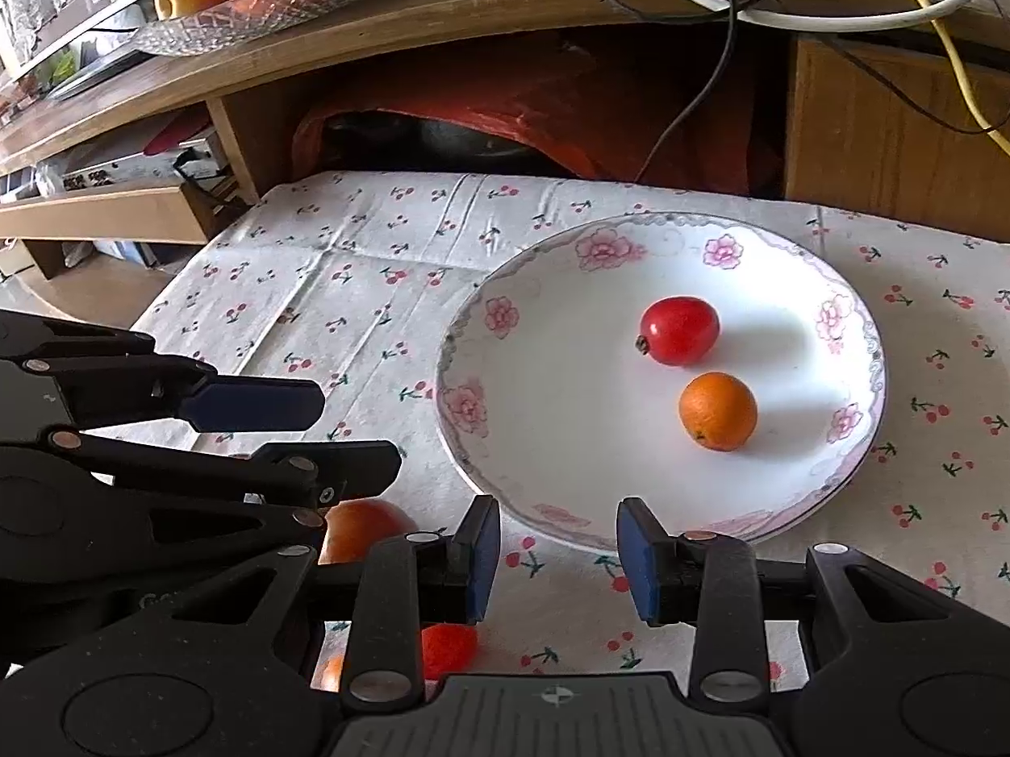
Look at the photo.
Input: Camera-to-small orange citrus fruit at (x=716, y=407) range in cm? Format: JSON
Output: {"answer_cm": 21.1}
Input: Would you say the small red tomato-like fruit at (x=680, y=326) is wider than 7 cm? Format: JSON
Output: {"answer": false}
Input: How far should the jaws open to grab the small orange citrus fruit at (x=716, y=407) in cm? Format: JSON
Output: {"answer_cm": 3.0}
